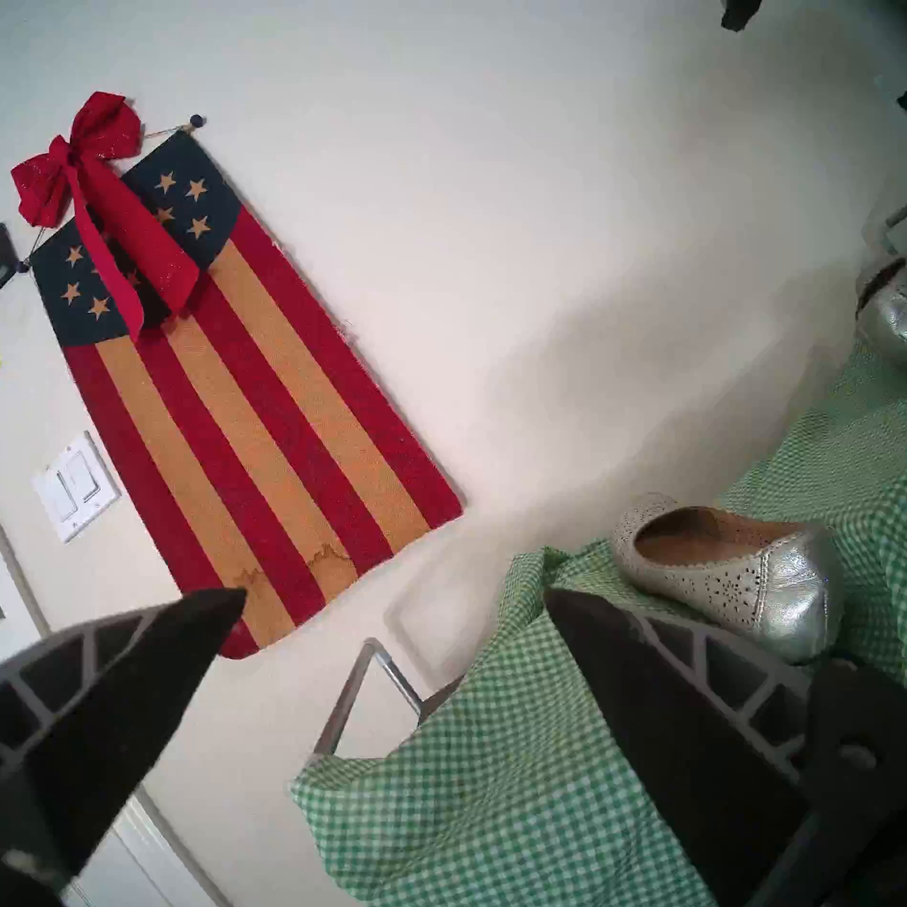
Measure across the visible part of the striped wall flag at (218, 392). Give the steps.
Actual size ≈ 33.3 cm
Edges: (115, 465), (328, 316)
Size in the image = √((328 − 115)² + (465 − 316)²) = 260 px
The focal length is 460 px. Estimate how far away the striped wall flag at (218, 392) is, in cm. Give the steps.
Depth = focal length × actual size / size in the image = 460 × 33.3 / 260 = 58.9 cm
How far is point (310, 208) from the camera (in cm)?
59.5
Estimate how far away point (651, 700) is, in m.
0.07
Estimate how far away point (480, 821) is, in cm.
19.2
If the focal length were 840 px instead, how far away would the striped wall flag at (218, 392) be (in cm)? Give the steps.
Depth = focal length × actual size / size in the image = 840 × 33.3 / 260 = 107.6 cm
